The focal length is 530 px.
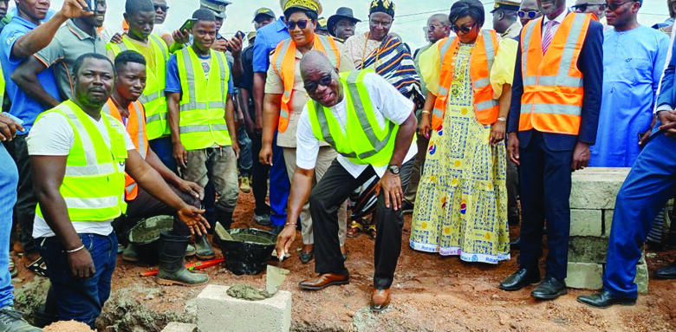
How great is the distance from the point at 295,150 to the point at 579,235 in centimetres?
230

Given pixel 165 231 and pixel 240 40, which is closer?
pixel 165 231

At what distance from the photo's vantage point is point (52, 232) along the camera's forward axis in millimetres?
2965

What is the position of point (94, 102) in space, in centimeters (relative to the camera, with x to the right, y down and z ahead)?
(-138, -36, 303)

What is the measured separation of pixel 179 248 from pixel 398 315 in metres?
1.68

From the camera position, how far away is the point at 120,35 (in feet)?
15.2

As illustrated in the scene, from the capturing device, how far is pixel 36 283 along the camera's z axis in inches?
160

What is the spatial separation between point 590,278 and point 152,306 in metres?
3.04

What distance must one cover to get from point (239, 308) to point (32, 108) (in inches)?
91.8

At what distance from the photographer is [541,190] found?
3705mm

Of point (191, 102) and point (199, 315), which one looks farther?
point (191, 102)

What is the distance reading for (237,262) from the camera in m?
4.14

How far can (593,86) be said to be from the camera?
3.45m

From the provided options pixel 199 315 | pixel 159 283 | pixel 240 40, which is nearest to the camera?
pixel 199 315

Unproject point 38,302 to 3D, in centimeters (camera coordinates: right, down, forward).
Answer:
(-221, 100, 393)

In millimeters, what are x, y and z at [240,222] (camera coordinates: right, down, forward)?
(-1056, 610, 5770)

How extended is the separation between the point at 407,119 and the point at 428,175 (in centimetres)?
115

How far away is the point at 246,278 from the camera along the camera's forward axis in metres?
4.07

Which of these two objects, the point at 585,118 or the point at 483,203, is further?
the point at 483,203

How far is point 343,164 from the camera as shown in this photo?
3.72 meters

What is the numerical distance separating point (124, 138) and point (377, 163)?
5.31 feet

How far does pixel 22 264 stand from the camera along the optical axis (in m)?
4.29

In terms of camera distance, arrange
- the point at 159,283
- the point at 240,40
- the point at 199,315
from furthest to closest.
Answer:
the point at 240,40 → the point at 159,283 → the point at 199,315
